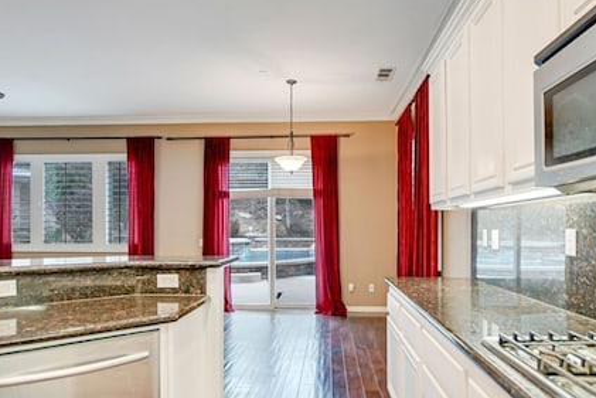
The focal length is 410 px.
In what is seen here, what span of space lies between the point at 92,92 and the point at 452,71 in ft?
14.2

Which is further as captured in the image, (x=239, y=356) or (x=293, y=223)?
(x=293, y=223)

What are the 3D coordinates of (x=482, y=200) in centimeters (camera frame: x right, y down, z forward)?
(107, 1, 236)

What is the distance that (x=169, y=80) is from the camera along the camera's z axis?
4.77 meters

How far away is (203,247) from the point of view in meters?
6.17

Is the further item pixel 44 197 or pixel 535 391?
pixel 44 197

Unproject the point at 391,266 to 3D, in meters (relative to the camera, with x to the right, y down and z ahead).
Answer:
(1.39, 1.01, 5.98)

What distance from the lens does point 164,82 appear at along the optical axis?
4.86 metres

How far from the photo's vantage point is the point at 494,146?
6.80 feet

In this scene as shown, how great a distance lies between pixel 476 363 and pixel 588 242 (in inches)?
35.5

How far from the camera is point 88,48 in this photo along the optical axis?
4.00 m

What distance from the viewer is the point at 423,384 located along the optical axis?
1.94 m

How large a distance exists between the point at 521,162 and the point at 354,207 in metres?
4.33

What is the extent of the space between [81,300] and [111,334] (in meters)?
0.60

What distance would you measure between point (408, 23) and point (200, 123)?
12.5 feet

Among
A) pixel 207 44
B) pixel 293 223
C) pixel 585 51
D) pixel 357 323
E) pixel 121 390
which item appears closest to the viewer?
pixel 585 51

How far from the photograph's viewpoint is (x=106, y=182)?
6.52 m

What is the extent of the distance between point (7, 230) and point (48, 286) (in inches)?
212

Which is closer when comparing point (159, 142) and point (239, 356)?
point (239, 356)

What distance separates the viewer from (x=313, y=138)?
6.07 metres

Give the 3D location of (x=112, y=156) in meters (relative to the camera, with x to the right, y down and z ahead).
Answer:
(-2.82, -0.63, 6.52)

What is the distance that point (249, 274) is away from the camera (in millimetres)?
6392

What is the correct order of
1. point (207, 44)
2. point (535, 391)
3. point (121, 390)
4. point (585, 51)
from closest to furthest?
point (535, 391), point (585, 51), point (121, 390), point (207, 44)
